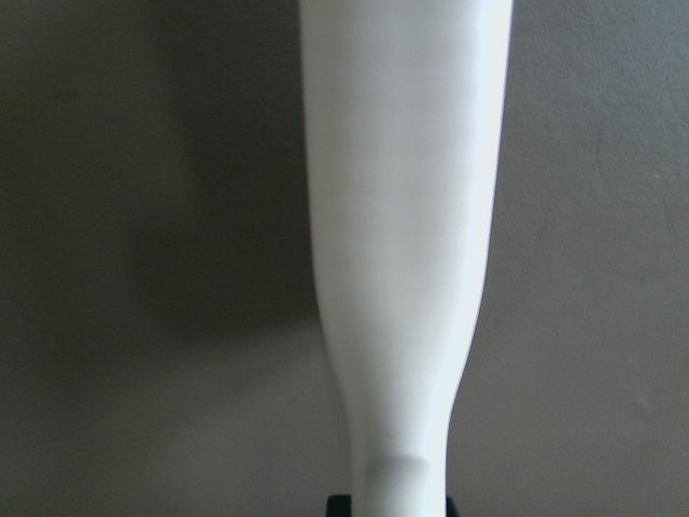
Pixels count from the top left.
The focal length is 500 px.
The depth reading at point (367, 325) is 10.6 cm.
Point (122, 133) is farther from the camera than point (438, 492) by 4.5 cm.
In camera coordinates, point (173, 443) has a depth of 19.2 cm.
